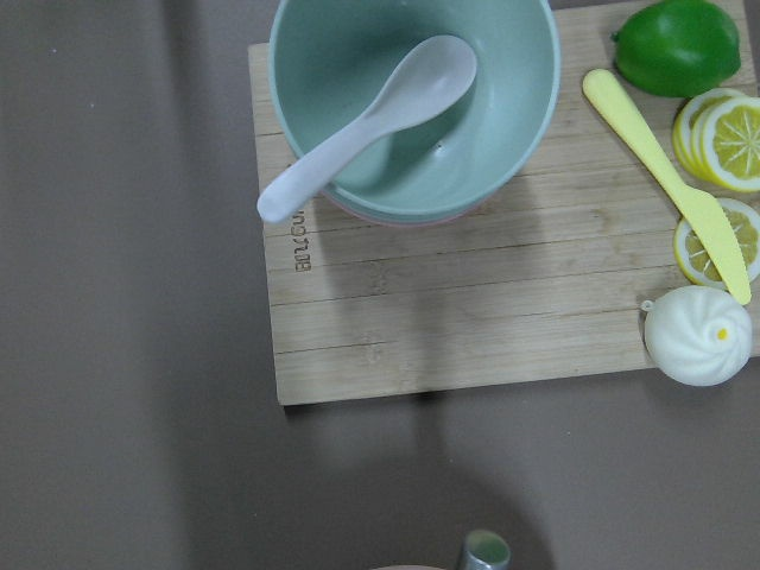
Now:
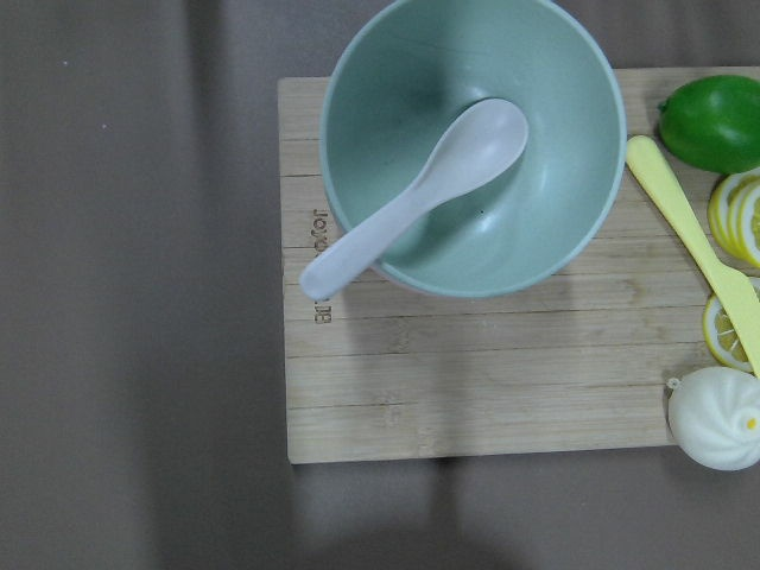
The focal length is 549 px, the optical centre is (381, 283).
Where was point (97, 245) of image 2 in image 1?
[92, 214]
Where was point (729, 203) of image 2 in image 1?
[691, 127]
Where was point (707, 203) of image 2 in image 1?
[670, 130]
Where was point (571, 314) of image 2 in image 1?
[542, 246]
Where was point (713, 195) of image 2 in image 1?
[675, 122]
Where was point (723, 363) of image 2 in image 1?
[696, 283]
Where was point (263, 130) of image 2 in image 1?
[237, 95]
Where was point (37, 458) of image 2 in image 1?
[48, 415]
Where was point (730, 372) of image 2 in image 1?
[702, 289]
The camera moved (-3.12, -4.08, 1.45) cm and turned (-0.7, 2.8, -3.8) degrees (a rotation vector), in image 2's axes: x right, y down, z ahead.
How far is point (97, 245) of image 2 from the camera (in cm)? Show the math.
Same point in image 1: (92, 214)
Lens distortion: small
Corrected for the turn = (92, 214) rotated by (0.7, -2.8, 3.8) degrees = (62, 185)
Parallax in y = 185 − 245 = -60 px
Pixels from centre = 185 − 283 = -98 px
Depth = (focal length × move down − pixels from centre × move ahead) / parallax = (549 × (-4.08) − (-98) × 1.45) / (-60) = (-2239.92 − (-142.1)) / (-60) = -2097.82 / (-60) = 35.0 cm
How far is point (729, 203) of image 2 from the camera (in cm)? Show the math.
Same point in image 1: (691, 127)
Lens distortion: small
Corrected for the turn = (691, 127) rotated by (0.7, -2.8, 3.8) degrees = (667, 143)
Parallax in x = 667 − 729 = -62 px
Pixels from centre = 667 − 381 = 286 px
Depth = (focal length × move right − pixels from centre × move ahead) / parallax = (549 × (-3.12) − 286 × 1.45) / (-62) = (-1712.88 − 414.7) / (-62) = -2127.58 / (-62) = 34.3 cm
